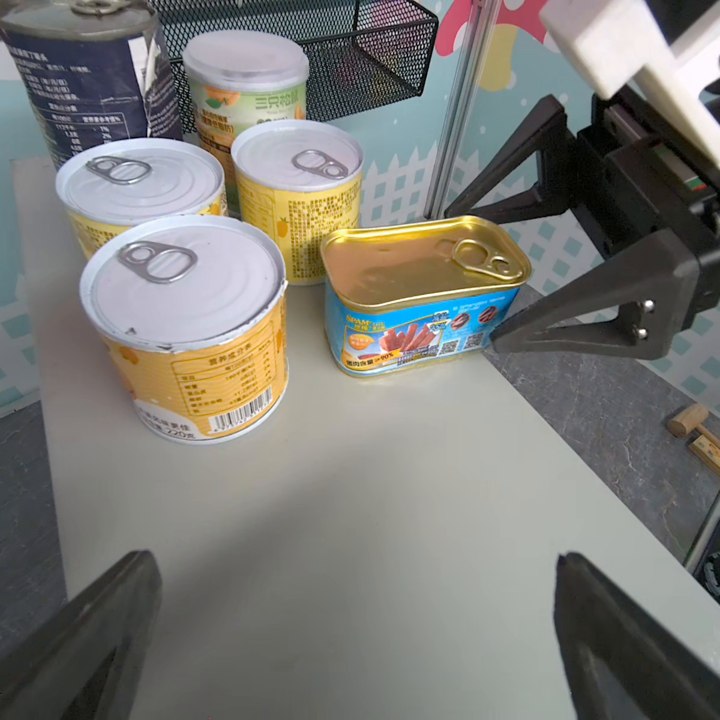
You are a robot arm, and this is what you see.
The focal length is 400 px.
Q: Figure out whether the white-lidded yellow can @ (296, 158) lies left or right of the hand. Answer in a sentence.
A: Relative to the end effector, the white-lidded yellow can @ (296, 158) falls on the left.
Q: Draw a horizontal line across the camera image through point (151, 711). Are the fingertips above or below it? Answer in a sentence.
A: In the camera image, the fingertips are above point (151, 711).
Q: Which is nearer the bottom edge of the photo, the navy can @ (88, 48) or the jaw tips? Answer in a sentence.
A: The jaw tips are nearer the bottom of the photo than the navy can @ (88, 48).
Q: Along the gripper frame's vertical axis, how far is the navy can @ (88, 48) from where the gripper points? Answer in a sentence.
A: In the end effector frame, the vertical misalignment between the approach axis and the navy can @ (88, 48) is 0.120 m up.
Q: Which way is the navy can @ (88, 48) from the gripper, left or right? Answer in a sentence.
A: The navy can @ (88, 48) is positioned to the gripper's left.
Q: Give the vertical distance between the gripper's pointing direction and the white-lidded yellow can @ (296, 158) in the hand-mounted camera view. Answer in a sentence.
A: To bring the jaws onto the white-lidded yellow can @ (296, 158) vertically in the wrist view, the gripper should travel 0.075 m up.
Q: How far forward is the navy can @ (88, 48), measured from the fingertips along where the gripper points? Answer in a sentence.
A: In the pointing direction, the distance still to close between the jaws and the navy can @ (88, 48) is 0.163 m.
